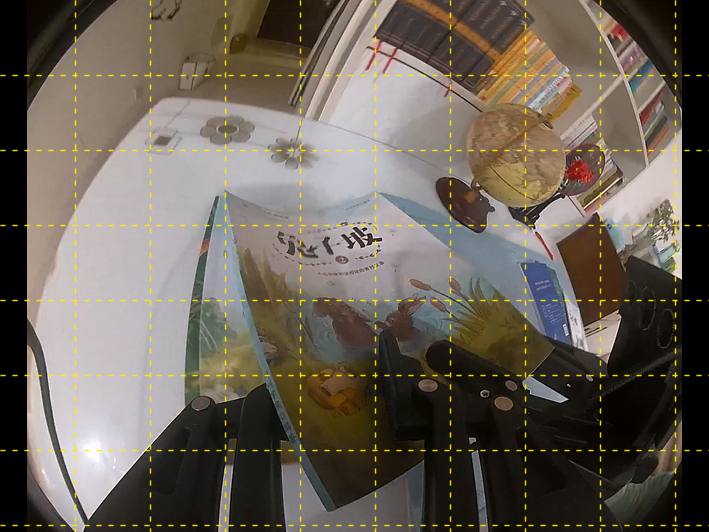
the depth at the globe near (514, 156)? 27.4 centimetres from the camera.
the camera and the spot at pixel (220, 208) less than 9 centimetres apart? No.
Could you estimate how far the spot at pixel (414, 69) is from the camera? Roughly 29.8 centimetres from the viewpoint.
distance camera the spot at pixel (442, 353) Depth: 13.3 centimetres.
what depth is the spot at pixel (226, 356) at Roughly 15.2 centimetres.
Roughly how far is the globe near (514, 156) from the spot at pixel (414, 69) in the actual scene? About 20.8 centimetres, straight-line.
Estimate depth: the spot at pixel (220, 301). I'd say 16.7 centimetres.
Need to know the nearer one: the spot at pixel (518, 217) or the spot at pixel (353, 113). The spot at pixel (353, 113) is closer to the camera.
